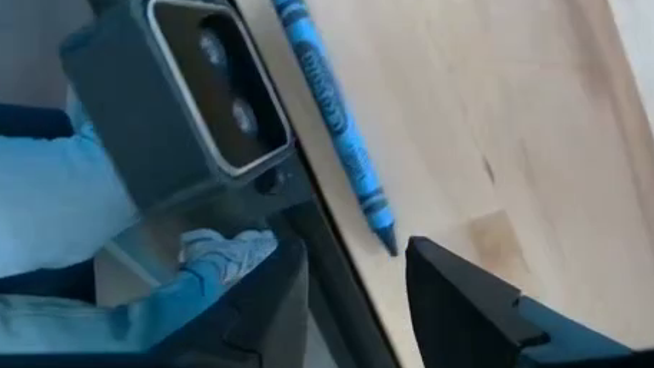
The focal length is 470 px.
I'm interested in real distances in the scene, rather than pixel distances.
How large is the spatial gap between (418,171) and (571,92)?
0.159ft

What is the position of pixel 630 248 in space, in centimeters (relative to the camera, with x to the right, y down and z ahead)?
(9.1, 1.9, 14.0)

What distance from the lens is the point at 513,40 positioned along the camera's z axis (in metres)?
0.132

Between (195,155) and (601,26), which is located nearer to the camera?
(195,155)

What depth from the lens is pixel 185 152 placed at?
0.101 metres

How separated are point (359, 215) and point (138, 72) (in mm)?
83

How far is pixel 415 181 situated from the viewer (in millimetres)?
147

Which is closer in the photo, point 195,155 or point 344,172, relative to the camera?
point 195,155

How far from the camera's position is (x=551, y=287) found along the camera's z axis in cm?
14.7

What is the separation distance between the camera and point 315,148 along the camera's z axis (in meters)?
0.151

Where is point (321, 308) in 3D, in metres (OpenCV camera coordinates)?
(-0.002, 0.044, 0.167)

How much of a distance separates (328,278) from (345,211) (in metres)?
0.026

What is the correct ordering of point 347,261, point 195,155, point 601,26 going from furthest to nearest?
1. point 347,261
2. point 601,26
3. point 195,155

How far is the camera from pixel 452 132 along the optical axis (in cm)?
14.1

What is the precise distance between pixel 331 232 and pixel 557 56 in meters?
0.086

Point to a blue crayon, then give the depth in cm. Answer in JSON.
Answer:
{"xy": [334, 132], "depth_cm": 14.1}

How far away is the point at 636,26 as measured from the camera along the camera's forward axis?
0.409 feet

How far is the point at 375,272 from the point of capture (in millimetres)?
158
